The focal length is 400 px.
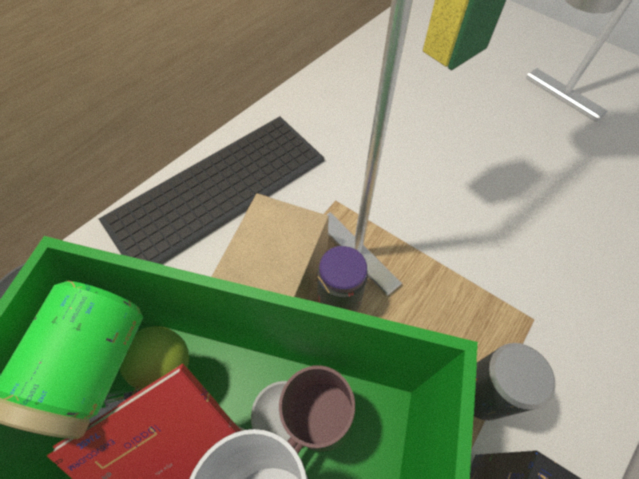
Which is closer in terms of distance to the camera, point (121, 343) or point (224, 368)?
point (121, 343)

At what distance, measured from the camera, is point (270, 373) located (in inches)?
20.60

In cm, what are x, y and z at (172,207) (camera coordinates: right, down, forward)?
(-23.5, -5.0, 63.9)

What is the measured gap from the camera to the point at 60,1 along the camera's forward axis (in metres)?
0.559

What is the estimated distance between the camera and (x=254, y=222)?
536 mm

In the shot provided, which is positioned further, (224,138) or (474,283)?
(224,138)

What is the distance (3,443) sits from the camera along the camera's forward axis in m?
0.369

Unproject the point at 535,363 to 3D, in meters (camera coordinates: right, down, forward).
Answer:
(0.223, 0.128, 0.413)

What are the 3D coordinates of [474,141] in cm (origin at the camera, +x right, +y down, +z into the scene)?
(28.2, -17.8, 72.8)

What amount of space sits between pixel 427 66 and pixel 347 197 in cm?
37.7

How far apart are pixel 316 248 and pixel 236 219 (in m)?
0.178

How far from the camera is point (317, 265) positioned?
0.582 meters

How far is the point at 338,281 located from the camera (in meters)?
0.470

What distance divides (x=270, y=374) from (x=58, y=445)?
0.778 ft

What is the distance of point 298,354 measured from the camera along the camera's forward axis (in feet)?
1.604

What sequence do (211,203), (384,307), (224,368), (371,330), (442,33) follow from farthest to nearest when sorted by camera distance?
(211,203) → (384,307) → (224,368) → (442,33) → (371,330)

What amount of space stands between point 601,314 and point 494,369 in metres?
0.271

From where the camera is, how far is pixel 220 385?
0.516m

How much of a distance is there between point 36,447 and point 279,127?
566 mm

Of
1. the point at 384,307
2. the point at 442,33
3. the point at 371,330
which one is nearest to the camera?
the point at 371,330

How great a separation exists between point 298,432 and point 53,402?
263mm

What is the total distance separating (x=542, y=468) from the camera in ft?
1.106
